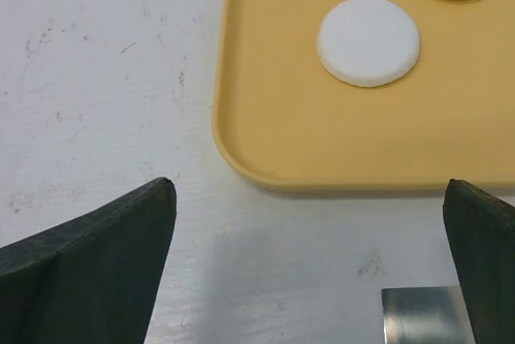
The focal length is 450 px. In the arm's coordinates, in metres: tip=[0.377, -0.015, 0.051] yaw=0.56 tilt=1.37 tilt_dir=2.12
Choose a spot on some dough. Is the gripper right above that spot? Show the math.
Dough: at (368, 34)
Going straight down, the gripper lands at: (308, 232)
Gap right in the image ~ 0.032 m
Gap up in the image ~ 0.104 m
Image right, in the arm's axes = (cos(yaw), sin(yaw)) = (cos(0.56), sin(0.56)) = (0.847, 0.531)
Image up, in the arm's axes = (-sin(yaw), cos(yaw)) = (-0.531, 0.847)
Move = gap right * image right + gap up * image up = 0.032 * (0.847, 0.531) + 0.104 * (-0.531, 0.847) = (-0.028, 0.105) m
Target = tip + move = (0.377, -0.015) + (-0.028, 0.105) = (0.349, 0.090) m
Distance to move = sqrt((-0.028)**2 + 0.105**2) = 0.109 m
Lined up (within 0.02 m)? 0.109 >= 0.02, so no
